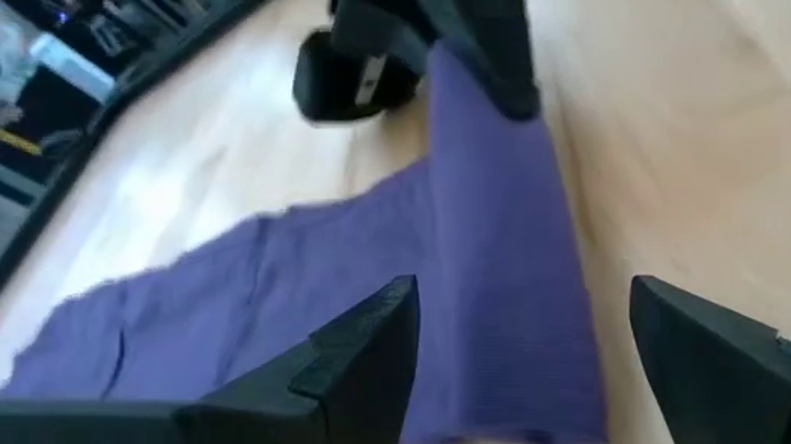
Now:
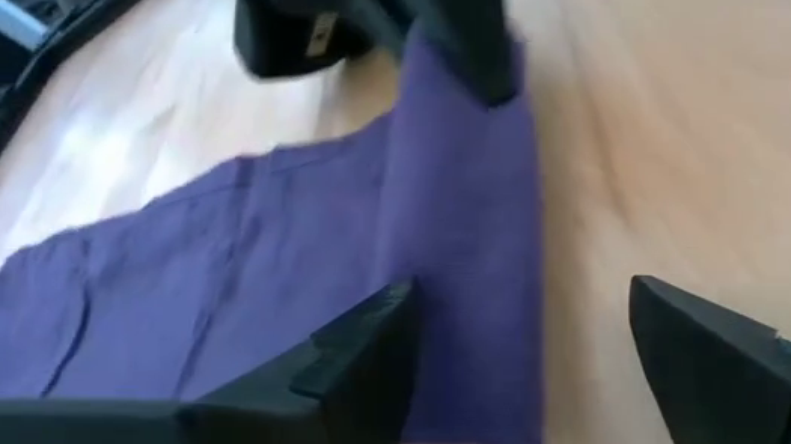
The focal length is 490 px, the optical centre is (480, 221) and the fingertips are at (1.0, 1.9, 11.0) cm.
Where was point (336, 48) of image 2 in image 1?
[380, 98]
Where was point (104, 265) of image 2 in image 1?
[140, 312]
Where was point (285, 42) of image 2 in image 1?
[338, 85]
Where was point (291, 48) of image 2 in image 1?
[343, 92]
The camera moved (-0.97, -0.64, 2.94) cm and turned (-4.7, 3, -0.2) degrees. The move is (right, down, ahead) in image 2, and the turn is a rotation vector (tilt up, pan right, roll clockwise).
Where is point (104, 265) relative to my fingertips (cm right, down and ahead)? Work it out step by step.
Match in image 1: (140, 312)
Lens distortion: small
With the camera's turn undone = (140, 312) rotated by (4.7, -3, 0.2) degrees = (105, 272)
Disparity in y = 272 − 265 = 7 px, too small to triangulate
Depth by eye ≈ 25.9 cm
Right of the camera ≈ -20.1 cm
Down from the camera ≈ 2.4 cm
From the fingertips = (right, down, depth) − fingertips = (-20.1, 2.4, 25.9) − (1.0, 1.9, 11.0) = (-21.1, 0.5, 14.9) cm
Between the fingers? no
